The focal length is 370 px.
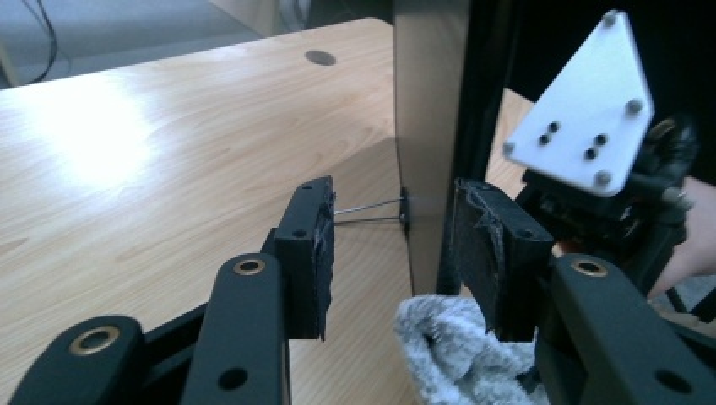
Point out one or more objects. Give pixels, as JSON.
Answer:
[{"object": "cloth", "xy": [448, 350]}, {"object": "thin wire stand", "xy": [367, 208]}]

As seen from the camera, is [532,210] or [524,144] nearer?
[524,144]

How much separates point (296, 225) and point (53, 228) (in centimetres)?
28.4

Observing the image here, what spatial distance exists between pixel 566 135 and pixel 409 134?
133 mm

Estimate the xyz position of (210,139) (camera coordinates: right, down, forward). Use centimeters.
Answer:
(-15.2, -6.5, 37.7)

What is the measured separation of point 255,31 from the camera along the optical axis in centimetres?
203.9

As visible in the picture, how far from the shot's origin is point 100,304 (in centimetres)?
24.1

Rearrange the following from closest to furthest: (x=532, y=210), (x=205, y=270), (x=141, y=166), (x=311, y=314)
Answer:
1. (x=311, y=314)
2. (x=532, y=210)
3. (x=205, y=270)
4. (x=141, y=166)

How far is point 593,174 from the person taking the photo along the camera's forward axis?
150 millimetres

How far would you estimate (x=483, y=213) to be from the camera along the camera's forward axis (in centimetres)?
8.9

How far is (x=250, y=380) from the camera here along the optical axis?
4.8 cm

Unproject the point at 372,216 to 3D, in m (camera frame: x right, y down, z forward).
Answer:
(0.014, 0.014, 0.354)

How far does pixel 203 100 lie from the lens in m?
0.419

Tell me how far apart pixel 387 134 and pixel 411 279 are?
218mm

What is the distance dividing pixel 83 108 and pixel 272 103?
7.56 inches

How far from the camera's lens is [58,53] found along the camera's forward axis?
1.429m

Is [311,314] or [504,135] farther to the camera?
[504,135]

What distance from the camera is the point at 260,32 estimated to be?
204.4 centimetres
